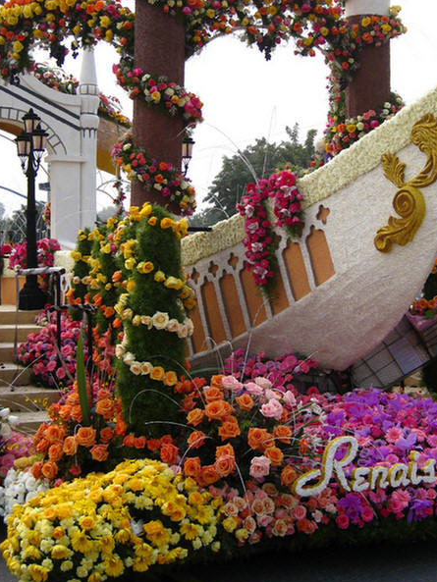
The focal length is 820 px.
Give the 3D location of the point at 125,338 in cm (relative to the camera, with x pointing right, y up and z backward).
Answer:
(-62, -31, -547)

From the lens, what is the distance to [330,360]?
7106 millimetres

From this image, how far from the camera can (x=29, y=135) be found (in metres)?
11.6

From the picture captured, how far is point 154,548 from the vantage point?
4.50 metres

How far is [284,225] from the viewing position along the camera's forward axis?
6927 millimetres

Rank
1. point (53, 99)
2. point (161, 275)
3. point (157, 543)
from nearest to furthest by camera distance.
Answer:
point (157, 543) < point (161, 275) < point (53, 99)

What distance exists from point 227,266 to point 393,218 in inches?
77.4

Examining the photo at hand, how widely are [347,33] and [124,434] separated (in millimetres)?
5063

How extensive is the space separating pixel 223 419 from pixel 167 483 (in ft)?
1.76

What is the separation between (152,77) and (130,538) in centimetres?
449

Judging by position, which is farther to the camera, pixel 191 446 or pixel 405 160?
pixel 405 160

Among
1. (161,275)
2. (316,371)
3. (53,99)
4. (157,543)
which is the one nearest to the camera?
(157,543)

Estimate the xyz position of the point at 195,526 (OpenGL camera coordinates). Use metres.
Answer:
(-0.12, -1.31, -4.64)

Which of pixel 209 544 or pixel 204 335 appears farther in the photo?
pixel 204 335

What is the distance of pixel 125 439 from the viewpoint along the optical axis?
17.2 ft

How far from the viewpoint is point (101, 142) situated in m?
19.6

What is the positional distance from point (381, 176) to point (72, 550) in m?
3.58

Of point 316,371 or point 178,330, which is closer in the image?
point 178,330

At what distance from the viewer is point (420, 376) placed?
27.8 ft

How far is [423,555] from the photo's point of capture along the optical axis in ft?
17.0

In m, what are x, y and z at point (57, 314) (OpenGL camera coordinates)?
(-1.56, -0.22, -7.97)

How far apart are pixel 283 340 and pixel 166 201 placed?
168cm

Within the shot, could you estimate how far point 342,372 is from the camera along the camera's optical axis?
732 centimetres
